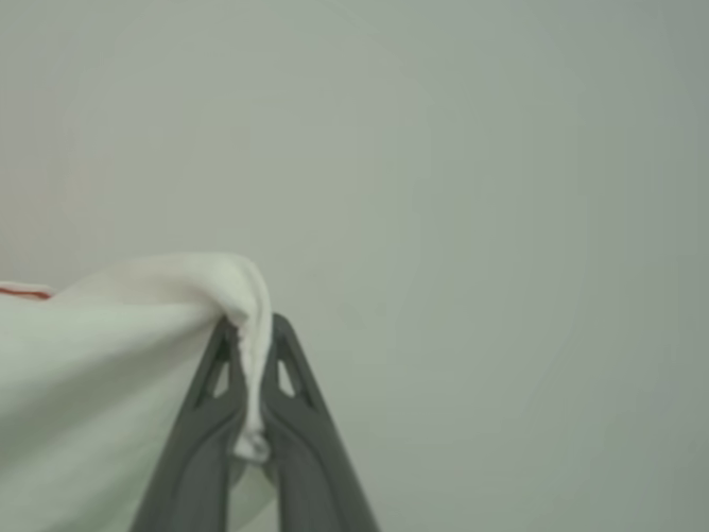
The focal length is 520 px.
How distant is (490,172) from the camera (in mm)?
299

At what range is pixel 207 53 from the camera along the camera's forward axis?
26.5cm

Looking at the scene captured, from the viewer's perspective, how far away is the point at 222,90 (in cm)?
27.0

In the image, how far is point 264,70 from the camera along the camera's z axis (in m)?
0.272

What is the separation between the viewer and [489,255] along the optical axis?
1.012 feet
